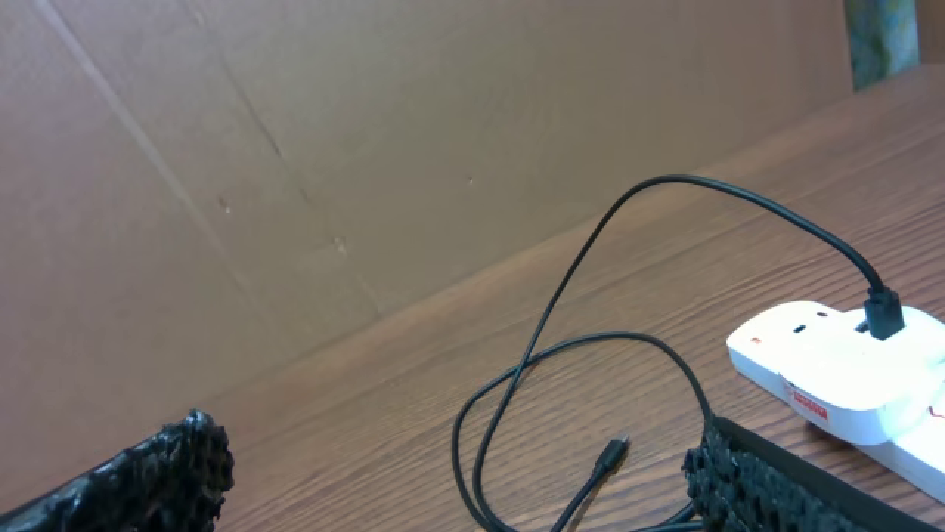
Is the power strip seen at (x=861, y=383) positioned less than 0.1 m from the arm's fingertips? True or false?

False

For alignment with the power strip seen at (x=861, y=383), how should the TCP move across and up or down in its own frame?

0.181 m right; 0.070 m down

